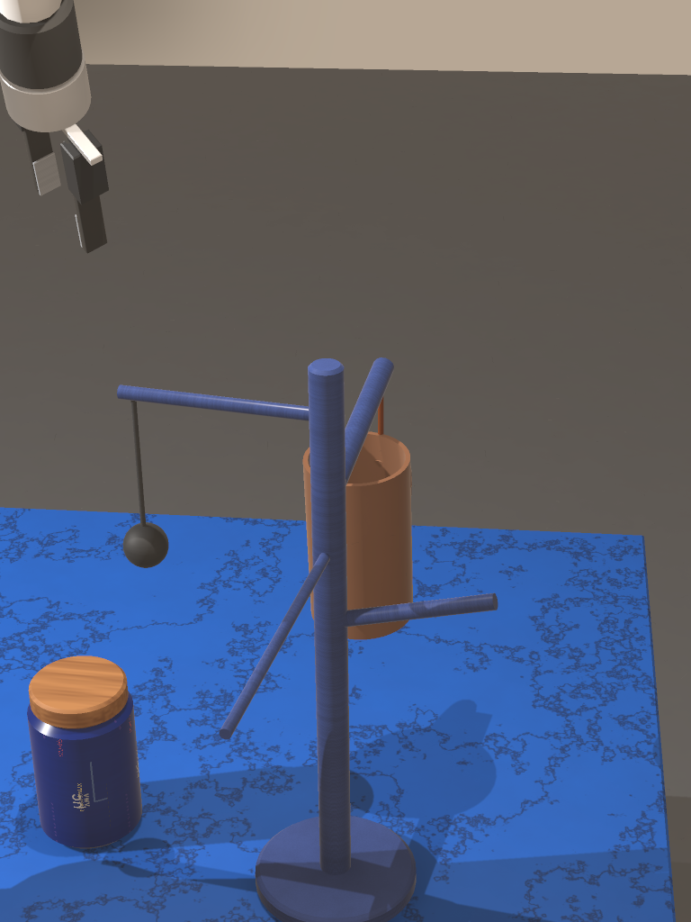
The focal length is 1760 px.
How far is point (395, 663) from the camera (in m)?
1.330
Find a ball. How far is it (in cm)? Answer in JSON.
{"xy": [146, 545], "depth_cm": 102.1}
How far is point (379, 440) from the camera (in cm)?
109.5
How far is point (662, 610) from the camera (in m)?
2.589
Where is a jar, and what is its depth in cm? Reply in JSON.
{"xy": [85, 752], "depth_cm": 110.5}
